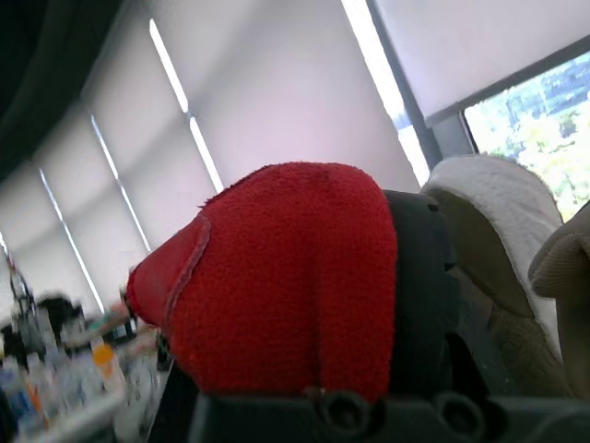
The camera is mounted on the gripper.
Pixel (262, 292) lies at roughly 3 inches from the camera.
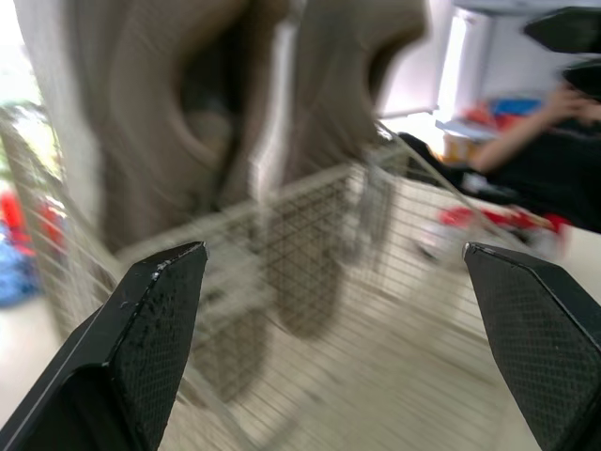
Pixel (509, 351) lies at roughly 3 inches from the camera.
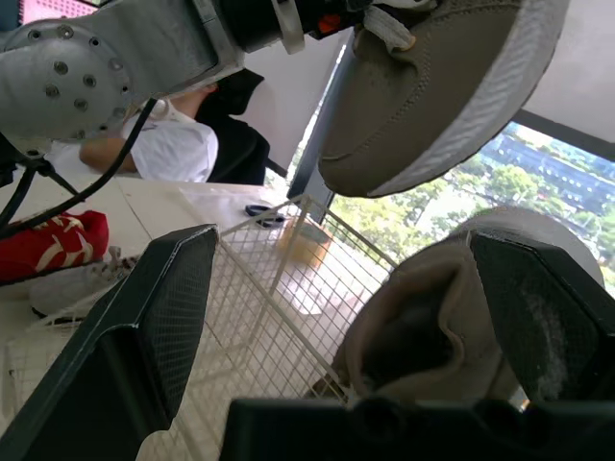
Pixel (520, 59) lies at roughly 5 inches from the camera.
